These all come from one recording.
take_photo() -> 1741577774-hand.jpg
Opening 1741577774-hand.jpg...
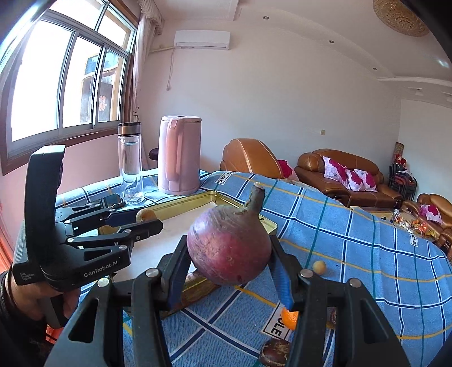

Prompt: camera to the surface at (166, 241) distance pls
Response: I'd say 301 millimeters.

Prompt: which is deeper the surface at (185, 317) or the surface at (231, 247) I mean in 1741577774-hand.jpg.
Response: The more distant is the surface at (185, 317).

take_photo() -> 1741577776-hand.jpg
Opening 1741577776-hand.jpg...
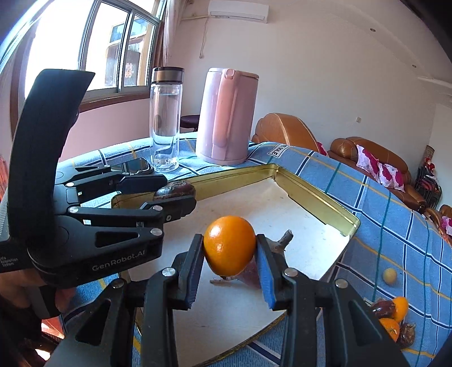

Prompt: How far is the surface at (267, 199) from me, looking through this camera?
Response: It's roughly 295 millimeters from the lens.

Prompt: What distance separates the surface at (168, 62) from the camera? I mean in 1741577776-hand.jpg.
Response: The depth is 1625 millimeters.

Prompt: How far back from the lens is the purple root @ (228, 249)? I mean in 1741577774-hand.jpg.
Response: 83 millimeters, roughly.

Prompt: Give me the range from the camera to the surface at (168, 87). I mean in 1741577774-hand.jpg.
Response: Close to 2079 millimeters.

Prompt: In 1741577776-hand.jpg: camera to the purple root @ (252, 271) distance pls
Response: Close to 135 millimeters.

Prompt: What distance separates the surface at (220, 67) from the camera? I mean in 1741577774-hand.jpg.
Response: Around 2013 millimeters.

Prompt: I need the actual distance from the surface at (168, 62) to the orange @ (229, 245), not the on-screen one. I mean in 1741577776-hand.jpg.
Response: 2392 millimeters or so.

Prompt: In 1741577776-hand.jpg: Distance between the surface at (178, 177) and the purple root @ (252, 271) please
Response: Roughly 243 millimeters in a straight line.

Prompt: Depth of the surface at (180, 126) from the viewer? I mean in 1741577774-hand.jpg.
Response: I'd say 394 millimeters.

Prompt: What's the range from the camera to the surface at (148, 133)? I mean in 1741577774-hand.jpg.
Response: Approximately 2337 millimeters.

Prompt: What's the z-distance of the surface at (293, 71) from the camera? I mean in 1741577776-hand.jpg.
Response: Estimated at 1811 millimeters.

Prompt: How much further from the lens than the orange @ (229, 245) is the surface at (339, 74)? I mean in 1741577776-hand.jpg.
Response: About 1582 millimeters further away.

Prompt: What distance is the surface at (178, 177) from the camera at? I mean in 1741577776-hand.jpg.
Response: I'd say 325 millimeters.

